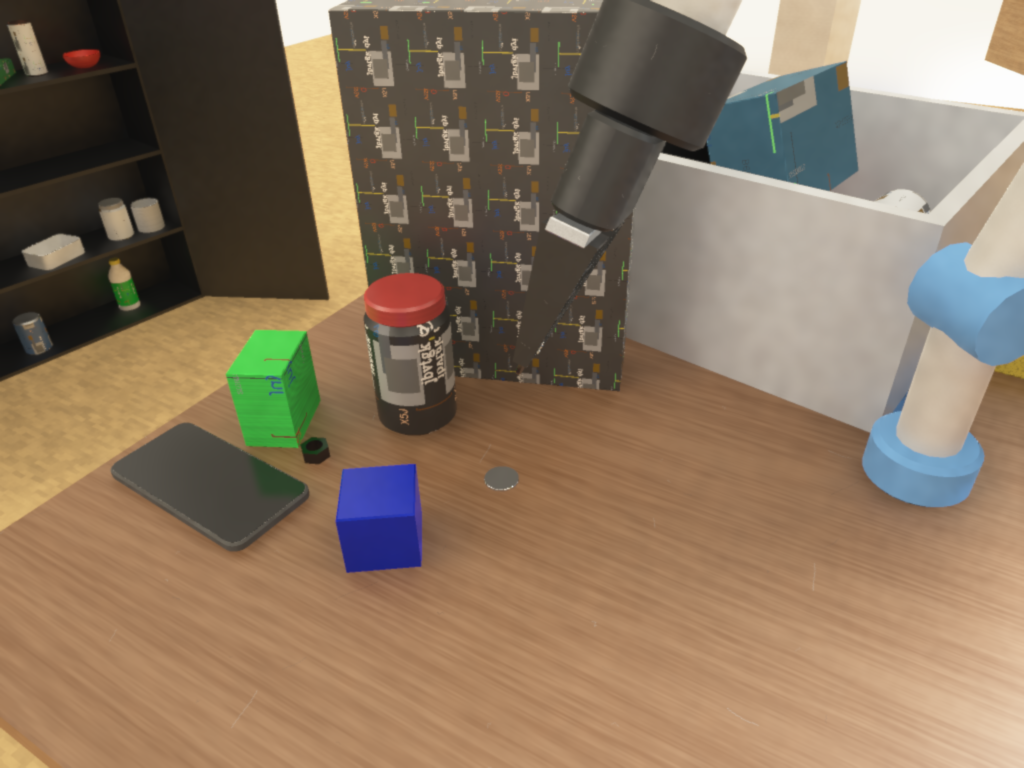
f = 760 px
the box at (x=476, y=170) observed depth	547mm
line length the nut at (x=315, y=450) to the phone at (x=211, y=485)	78mm
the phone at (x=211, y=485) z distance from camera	539mm
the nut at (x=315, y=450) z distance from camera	580mm
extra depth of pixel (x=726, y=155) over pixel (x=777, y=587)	163mm
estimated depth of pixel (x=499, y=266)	588mm
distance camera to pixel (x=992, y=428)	585mm
